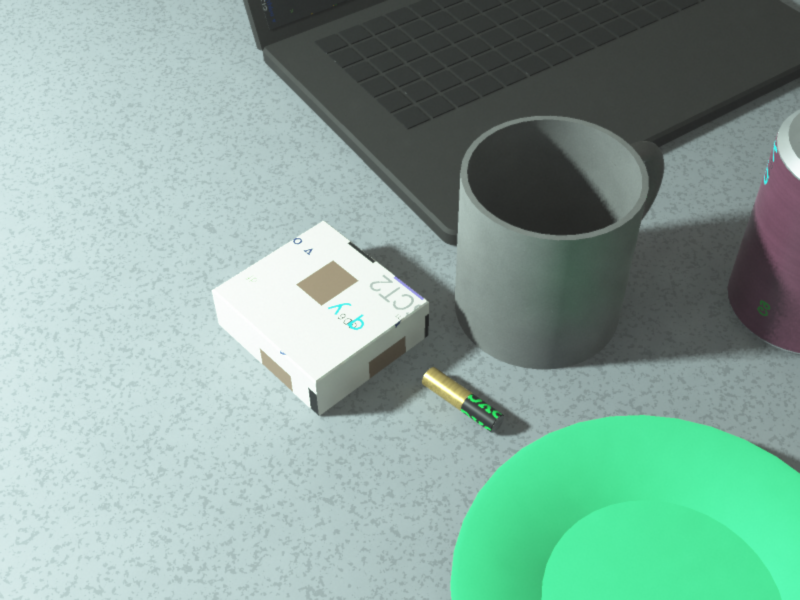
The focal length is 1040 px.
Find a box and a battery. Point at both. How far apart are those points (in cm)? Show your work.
Box: at (322, 315), depth ≈ 51.6 cm
Battery: at (463, 399), depth ≈ 50.3 cm
Difference across the image ≈ 8.0 cm
Depth difference = 51.6 - 50.3 = 1.3 cm
Straight-line distance = sqrt(difference across the image^2 + depth difference^2) = sqrt(8.0^2 + 1.3^2) = 8.1 cm
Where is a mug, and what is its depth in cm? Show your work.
Location: (545, 275)
Edges: (503, 361), (578, 119)
Apparent size = sqrt((578 - 503)^2 + (361 - 119)^2) = 253 px
Physical size ≈ 12.6 cm
Depth = focal length * physical size / apparent size = 1040 * 12.6 / 253 = 51.8 cm
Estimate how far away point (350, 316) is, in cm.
51.5
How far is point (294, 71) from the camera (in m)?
0.68
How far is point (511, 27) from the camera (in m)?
0.71
